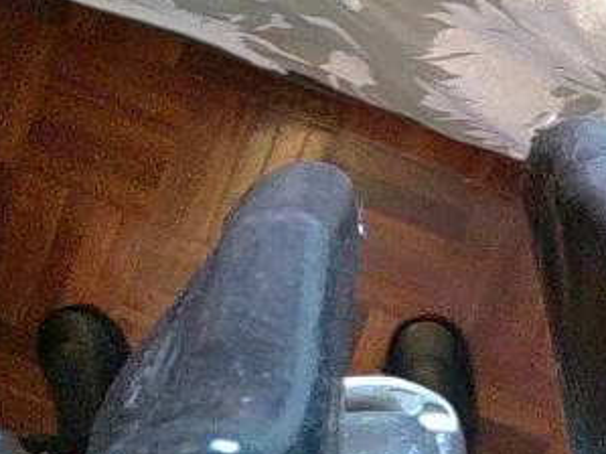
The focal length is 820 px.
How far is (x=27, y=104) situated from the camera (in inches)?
30.34

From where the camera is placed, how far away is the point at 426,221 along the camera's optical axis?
0.69 m

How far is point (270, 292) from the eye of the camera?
0.07 meters

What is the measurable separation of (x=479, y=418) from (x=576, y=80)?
0.40 metres

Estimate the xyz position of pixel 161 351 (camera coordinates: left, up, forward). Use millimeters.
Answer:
(11, -10, 65)

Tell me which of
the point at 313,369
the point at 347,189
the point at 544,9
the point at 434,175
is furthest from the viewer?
the point at 434,175

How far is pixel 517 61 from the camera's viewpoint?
0.36 m

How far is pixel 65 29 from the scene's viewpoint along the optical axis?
760 mm

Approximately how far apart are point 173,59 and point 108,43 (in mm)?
61

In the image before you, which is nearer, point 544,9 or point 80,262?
point 544,9

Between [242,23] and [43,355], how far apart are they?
40.5 cm

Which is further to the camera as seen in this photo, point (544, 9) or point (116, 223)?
point (116, 223)

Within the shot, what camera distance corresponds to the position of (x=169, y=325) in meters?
0.07

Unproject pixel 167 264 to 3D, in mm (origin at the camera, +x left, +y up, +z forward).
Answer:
(118, -34, 738)

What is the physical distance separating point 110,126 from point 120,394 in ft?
2.33

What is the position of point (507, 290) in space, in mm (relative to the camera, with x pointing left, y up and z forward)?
(-173, -55, 669)

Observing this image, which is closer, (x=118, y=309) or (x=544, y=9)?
(x=544, y=9)

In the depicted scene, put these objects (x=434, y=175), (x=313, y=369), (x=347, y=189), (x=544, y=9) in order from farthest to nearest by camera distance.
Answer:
(x=434, y=175) → (x=544, y=9) → (x=347, y=189) → (x=313, y=369)

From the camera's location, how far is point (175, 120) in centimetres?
73.6

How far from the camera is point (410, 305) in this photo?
2.261ft

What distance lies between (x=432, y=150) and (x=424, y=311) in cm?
13.7

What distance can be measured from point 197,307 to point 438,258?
24.77 inches

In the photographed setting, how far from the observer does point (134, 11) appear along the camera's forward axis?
52.0 cm
